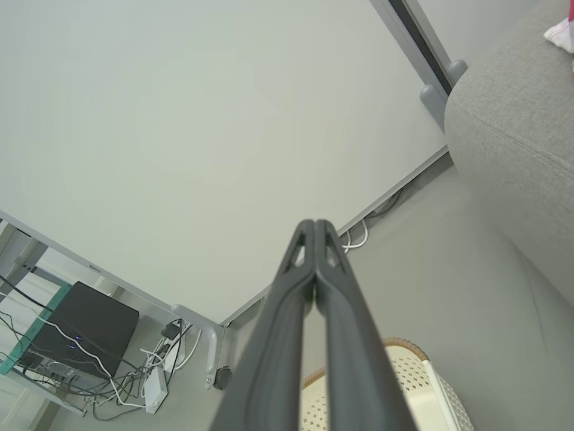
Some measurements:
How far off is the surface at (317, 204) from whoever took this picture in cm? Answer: 78.6
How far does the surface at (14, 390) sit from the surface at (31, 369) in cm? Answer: 119.7
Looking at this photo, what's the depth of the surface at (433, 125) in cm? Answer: 67.8
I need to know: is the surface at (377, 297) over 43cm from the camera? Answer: Yes
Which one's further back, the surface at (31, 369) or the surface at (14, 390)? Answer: surface at (14, 390)
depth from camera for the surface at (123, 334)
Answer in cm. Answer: 211.4
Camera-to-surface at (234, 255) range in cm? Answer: 87.3
